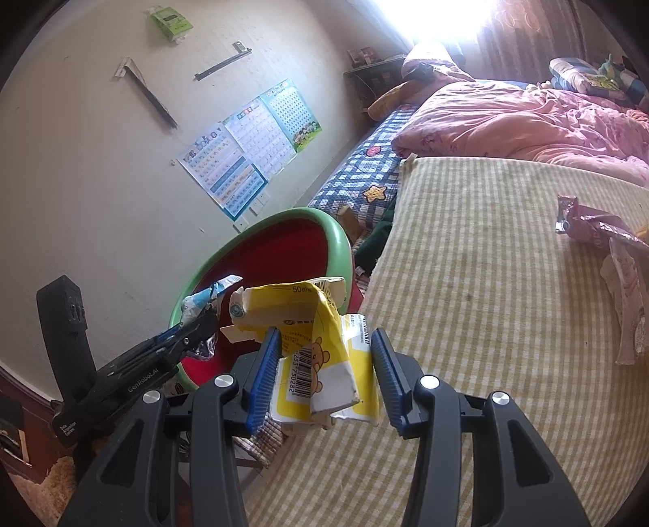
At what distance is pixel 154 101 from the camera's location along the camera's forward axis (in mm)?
925

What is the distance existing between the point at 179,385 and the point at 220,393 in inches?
38.29

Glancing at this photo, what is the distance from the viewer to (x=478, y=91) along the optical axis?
0.756 m

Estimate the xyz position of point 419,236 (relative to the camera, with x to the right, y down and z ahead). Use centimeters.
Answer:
(10.1, -4.0, 25.1)

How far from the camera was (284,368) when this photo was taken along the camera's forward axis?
4.34 inches

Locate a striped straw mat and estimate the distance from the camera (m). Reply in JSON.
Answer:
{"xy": [507, 284], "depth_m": 0.176}

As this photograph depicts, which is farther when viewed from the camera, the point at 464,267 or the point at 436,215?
the point at 436,215

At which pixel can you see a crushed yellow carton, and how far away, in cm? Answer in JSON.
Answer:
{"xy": [312, 349], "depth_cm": 10.5}

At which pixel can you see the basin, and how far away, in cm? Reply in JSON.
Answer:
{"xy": [337, 239], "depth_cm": 21.6}

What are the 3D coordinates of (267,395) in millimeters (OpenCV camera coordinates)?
(-22, 46, 85)

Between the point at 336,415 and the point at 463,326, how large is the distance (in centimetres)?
14.1

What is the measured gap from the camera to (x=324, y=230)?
233mm

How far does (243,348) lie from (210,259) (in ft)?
0.458

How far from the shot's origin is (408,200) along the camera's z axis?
288 millimetres

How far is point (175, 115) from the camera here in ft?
3.497

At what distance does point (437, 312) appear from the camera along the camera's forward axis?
0.196 m

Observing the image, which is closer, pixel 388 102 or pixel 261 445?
pixel 261 445

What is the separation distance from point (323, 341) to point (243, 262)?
0.279 m

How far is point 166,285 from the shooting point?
1285 mm

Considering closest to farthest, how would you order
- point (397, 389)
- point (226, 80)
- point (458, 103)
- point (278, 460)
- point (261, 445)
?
point (397, 389)
point (278, 460)
point (261, 445)
point (458, 103)
point (226, 80)
